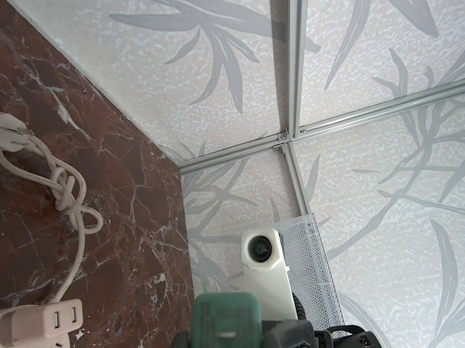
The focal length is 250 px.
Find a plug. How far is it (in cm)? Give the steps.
Pixel: (38, 323)
Edges: (43, 305), (49, 338)
Size in the image = √((49 - 43)² + (338 - 305)²) = 34 px
True size ≈ 2.6 cm
Depth = focal length · true size / size in the image = 250 · 2.6 / 34 = 19.1 cm
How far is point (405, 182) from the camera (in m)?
0.701
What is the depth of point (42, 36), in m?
0.358
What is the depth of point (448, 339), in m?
0.595
